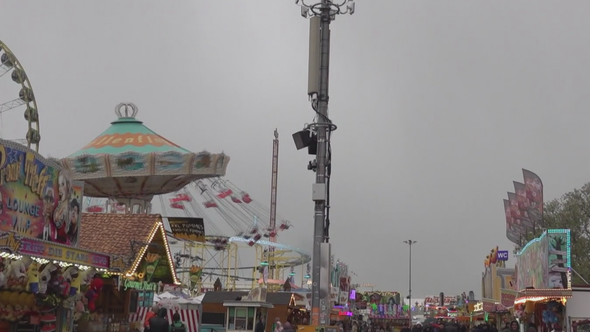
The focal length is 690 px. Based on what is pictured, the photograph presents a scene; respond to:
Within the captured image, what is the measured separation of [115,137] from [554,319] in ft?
87.0

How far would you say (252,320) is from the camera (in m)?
31.8

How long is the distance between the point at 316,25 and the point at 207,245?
4318cm

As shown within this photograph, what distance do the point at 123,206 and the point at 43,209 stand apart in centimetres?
2769

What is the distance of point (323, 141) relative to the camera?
14.4 m

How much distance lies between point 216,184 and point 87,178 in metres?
13.7

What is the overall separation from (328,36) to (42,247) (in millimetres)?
7577

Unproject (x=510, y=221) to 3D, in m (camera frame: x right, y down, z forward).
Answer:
(13.21, 3.40, 42.05)

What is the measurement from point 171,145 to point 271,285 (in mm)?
21056

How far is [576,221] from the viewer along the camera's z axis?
45.0m

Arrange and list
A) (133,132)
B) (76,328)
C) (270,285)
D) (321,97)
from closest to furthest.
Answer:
(321,97) → (76,328) → (133,132) → (270,285)

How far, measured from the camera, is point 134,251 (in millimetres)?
20012

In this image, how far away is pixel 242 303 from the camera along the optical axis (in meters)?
31.8

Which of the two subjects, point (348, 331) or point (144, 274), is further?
point (348, 331)

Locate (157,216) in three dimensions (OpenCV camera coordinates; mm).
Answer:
(-4227, 1542, 21422)

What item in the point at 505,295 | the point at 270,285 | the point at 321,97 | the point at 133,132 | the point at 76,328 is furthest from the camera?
the point at 270,285

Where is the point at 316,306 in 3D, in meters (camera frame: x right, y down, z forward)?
(0.42, 2.83, 13.84)

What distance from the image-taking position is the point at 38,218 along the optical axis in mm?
15775

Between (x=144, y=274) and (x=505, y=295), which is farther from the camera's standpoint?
(x=505, y=295)

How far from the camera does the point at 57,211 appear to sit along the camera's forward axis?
54.5 ft

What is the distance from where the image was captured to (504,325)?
4148 cm

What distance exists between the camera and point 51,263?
50.5ft

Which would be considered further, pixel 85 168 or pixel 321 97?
pixel 85 168
